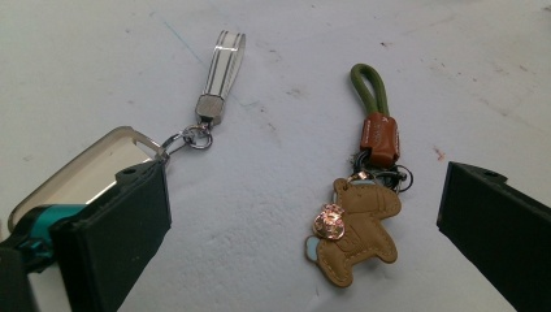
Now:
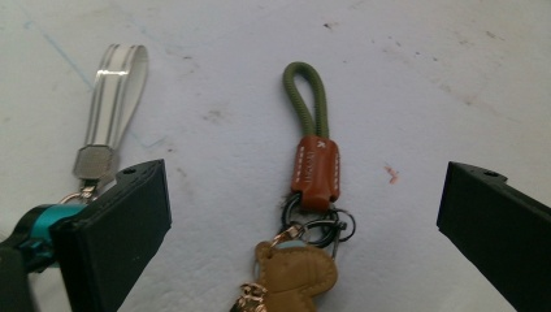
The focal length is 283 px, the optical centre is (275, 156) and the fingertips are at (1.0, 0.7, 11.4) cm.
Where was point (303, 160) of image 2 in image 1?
[370, 129]
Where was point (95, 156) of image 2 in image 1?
[211, 102]
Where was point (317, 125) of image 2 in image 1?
[379, 109]
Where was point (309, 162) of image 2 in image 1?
[376, 129]
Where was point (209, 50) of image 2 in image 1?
[289, 48]
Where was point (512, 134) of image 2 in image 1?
[542, 142]
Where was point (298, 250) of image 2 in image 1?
[368, 186]
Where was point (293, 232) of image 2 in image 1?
[363, 175]
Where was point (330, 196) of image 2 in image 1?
[393, 155]
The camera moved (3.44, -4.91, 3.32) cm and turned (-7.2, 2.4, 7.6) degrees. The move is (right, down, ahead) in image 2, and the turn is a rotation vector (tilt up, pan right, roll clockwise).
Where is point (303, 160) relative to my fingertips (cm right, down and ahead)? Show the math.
Match in image 1: (370, 129)
Lens distortion: small
With the camera's turn undone = (370, 129) rotated by (7.2, -2.4, -7.6) degrees = (352, 81)
Shift in y = 81 - 160 = -79 px
Pixels from centre = 81 - 156 = -75 px
Depth = (focal length * move down - pixels from centre * move ahead) / shift = (283 * (-4.91) - (-75) * 3.32) / (-79) = (-1389.53 - (-249)) / (-79) = -1140.53 / (-79) = 14.4 cm
Right of the camera = (x - centre x) * depth / focal length = (303 - 275) * 14.4 / 283 = 1.4 cm
Down from the camera = (y - centre y) * depth / focal length = (160 - 156) * 14.4 / 283 = 0.2 cm
From the fingertips = (right, down, depth) - fingertips = (1.4, 0.2, 14.4) - (1.0, 0.7, 11.4) = (0.4, -0.5, 3.0) cm
Would the fingertips close on that exact spot? no
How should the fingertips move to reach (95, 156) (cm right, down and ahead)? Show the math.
Match in image 1: (211, 102)
Lens distortion: small
With the camera's turn undone = (211, 102) rotated by (7.2, -2.4, -7.6) degrees = (187, 74)
Shift in x = 187 - 95 = 92 px
Pixels from centre = 187 - 275 = -88 px
Depth = (focal length * move right - pixels from centre * move ahead) / shift = (283 * 3.44 - (-88) * 3.32) / 92 = (973.52 - (-292.16)) / 92 = 1265.68 / 92 = 13.8 cm
Right of the camera = (x - centre x) * depth / focal length = (95 - 275) * 13.8 / 283 = -8.8 cm
Down from the camera = (y - centre y) * depth / focal length = (156 - 156) * 13.8 / 283 = 0.0 cm
From the fingertips = (right, down, depth) - fingertips = (-8.8, 0.0, 13.8) - (1.0, 0.7, 11.4) = (-9.8, -0.7, 2.4) cm
Would the fingertips close on that exact spot? no
